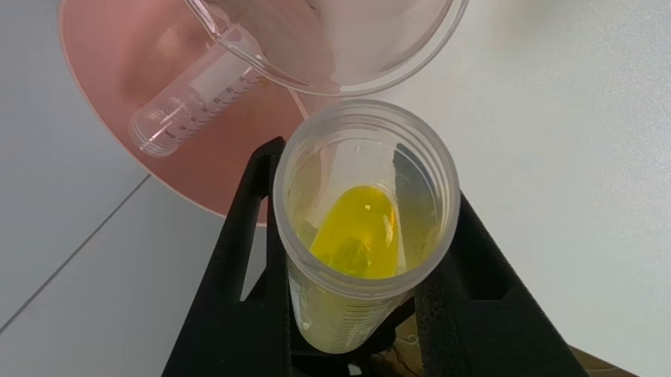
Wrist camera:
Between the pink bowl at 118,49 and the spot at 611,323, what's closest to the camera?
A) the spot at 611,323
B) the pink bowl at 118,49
B
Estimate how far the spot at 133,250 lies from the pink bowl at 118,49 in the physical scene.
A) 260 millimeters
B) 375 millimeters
A
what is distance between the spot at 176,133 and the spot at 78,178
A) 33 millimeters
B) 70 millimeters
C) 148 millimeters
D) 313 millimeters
C
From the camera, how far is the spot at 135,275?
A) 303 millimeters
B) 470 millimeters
B
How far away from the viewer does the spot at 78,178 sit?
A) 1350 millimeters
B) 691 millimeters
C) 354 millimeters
C
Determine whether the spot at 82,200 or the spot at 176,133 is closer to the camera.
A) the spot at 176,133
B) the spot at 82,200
A
